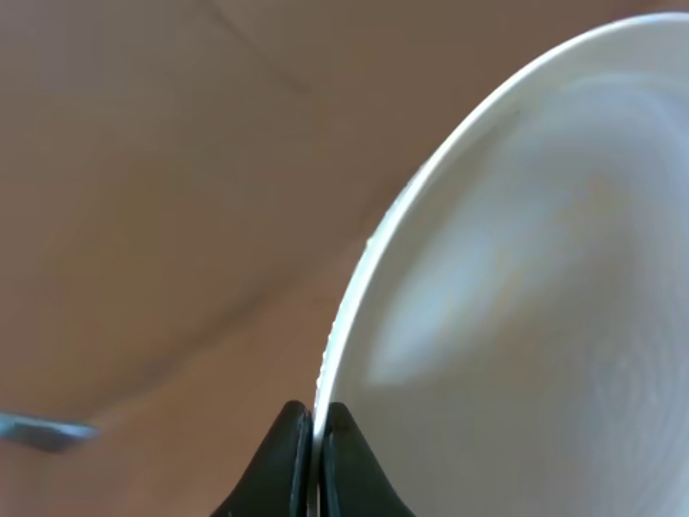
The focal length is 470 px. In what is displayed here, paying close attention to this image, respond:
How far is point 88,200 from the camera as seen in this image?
48.6cm

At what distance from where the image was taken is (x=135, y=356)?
698mm

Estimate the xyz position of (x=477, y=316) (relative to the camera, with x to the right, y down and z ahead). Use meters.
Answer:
(0.027, 0.012, 0.096)

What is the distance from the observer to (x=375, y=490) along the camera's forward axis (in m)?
0.06

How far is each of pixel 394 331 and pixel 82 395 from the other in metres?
0.83

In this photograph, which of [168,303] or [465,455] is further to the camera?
[168,303]

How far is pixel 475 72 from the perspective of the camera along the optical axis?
473mm

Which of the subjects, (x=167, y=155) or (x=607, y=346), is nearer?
(x=607, y=346)

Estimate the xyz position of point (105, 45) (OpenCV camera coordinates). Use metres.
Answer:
(-0.204, -0.182, 0.384)

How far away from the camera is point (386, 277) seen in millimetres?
86

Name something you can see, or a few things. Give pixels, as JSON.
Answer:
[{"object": "white plate", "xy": [572, 289]}]

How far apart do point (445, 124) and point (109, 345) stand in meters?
0.55

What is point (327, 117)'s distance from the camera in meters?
0.47

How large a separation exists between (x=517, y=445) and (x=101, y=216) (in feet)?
1.67

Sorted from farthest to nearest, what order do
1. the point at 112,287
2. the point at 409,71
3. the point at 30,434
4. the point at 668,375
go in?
the point at 30,434 > the point at 112,287 > the point at 409,71 > the point at 668,375

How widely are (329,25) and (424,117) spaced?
0.14 m

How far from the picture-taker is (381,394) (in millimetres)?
91

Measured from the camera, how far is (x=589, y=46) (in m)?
0.09
